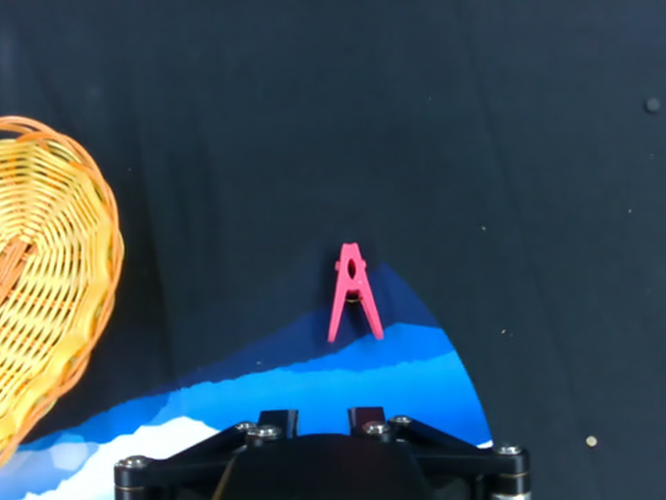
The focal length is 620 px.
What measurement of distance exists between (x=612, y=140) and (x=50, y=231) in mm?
338

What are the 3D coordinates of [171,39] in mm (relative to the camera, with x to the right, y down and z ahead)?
(-101, -131, 394)

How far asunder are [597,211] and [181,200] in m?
0.249

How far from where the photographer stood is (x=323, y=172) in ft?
1.239

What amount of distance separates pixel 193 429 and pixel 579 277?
23.6cm

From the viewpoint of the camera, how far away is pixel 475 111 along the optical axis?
0.394 meters

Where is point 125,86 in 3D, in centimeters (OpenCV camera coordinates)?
(-12.7, -9.9, 38.4)

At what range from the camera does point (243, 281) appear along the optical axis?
35.8 centimetres

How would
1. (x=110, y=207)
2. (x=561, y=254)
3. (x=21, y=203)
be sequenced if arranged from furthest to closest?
(x=561, y=254) → (x=21, y=203) → (x=110, y=207)

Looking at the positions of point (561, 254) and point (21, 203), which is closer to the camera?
point (21, 203)

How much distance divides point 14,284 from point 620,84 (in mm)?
384

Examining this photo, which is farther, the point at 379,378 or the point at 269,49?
the point at 269,49

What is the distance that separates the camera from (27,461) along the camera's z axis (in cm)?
32.7

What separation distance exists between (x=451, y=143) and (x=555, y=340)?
13.2cm

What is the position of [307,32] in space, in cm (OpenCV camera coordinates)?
(-1.6, -13.8, 40.2)

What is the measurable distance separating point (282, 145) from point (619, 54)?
0.227 m

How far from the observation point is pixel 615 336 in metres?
0.362

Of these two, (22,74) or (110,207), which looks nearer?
(110,207)

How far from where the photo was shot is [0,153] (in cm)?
33.5

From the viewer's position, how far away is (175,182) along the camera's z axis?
1.216 feet

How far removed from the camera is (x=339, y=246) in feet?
1.203

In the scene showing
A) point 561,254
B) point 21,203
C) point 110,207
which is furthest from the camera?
point 561,254

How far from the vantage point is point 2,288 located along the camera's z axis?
1.116ft
